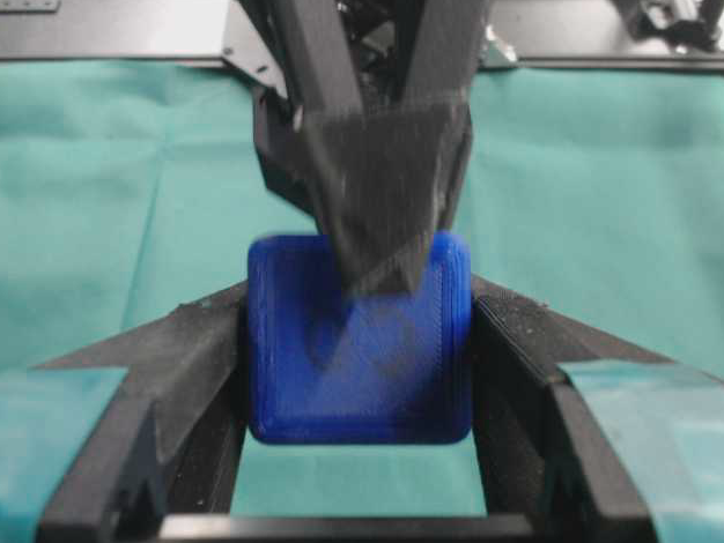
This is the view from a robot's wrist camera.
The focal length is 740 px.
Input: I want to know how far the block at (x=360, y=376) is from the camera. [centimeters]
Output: It's about 14.5 cm away.
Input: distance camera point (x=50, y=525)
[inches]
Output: I'd estimate 3.2 in.
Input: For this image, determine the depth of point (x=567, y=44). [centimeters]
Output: Point (x=567, y=44) sits about 65.7 cm away.
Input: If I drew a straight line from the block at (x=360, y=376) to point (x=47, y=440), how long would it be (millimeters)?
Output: Straight line: 69 mm.
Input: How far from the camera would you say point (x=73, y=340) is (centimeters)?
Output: Approximately 45.6 cm.
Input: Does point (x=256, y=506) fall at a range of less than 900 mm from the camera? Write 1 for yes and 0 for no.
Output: 1
